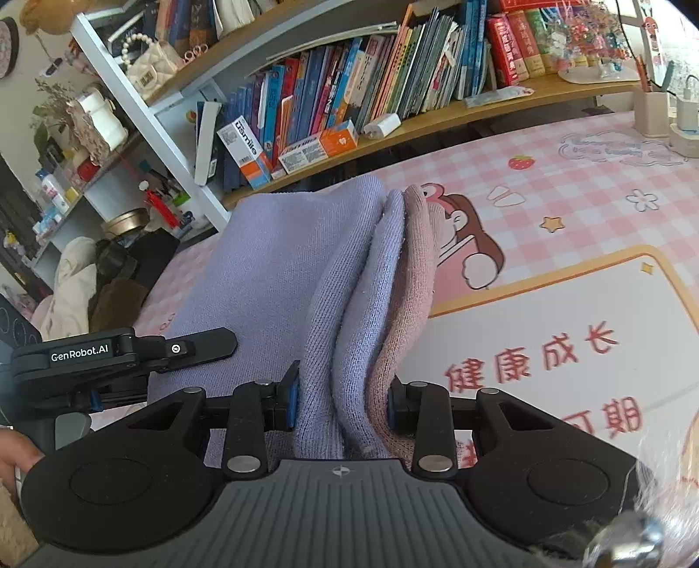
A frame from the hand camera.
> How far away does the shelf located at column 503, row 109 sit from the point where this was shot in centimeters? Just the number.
43
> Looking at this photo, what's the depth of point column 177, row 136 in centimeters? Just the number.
60
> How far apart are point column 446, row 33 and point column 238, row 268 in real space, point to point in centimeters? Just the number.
53
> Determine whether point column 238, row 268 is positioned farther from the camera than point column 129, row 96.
nope
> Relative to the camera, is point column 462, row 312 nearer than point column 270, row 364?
nope
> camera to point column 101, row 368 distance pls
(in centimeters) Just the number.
12
